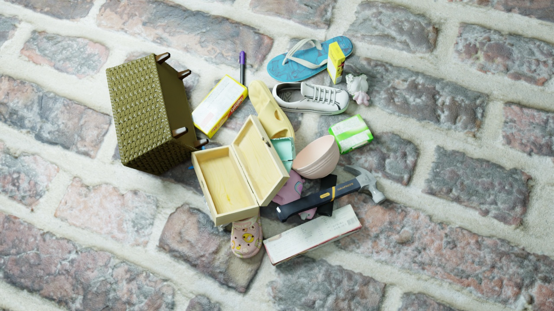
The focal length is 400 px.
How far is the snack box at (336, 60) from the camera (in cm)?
122.3
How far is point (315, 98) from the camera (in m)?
1.18
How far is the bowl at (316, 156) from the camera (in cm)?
115.4
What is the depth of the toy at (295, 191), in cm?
115.0
